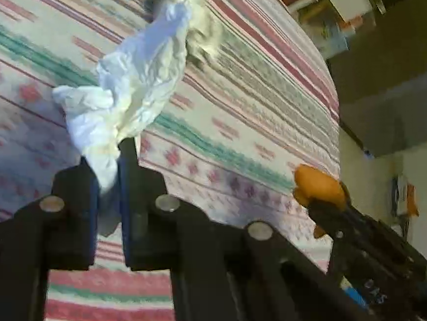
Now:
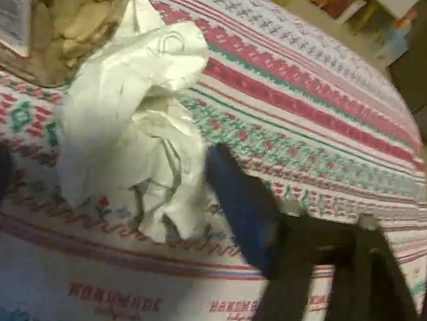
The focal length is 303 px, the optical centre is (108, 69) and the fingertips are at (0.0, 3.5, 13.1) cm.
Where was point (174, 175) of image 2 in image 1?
[208, 31]
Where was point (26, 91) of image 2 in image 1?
out of view
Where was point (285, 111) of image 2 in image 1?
[248, 34]
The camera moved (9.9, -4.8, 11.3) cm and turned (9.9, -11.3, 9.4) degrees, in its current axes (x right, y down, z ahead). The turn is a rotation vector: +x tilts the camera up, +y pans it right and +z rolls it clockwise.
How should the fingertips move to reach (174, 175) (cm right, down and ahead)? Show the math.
In image 1: (208, 31)
Lens distortion: too large to triangulate
Estimated depth ≈ 10.5 cm
Right of the camera ≈ 2.5 cm
Down from the camera ≈ 3.9 cm
Offset = (right, down, depth) - fingertips = (2.5, 3.9, 10.5) - (0.0, 3.5, 13.1) = (2.5, 0.4, -2.6) cm
Is that point where the fingertips would close? maybe
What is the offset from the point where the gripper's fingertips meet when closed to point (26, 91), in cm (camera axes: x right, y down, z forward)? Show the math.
In image 1: out of view, so can't triangulate
Estimated depth ≈ 13.9 cm
Right of the camera = (x - centre x) * depth / focal length = (26 - 108) * 13.9 / 303 = -3.8 cm
Down from the camera = (y - centre y) * depth / focal length = (91 - 69) * 13.9 / 303 = 1.0 cm
Offset = (right, down, depth) - fingertips = (-3.8, 1.0, 13.9) - (0.0, 3.5, 13.1) = (-3.8, -2.5, 0.8) cm
Is that point where the fingertips would close? no
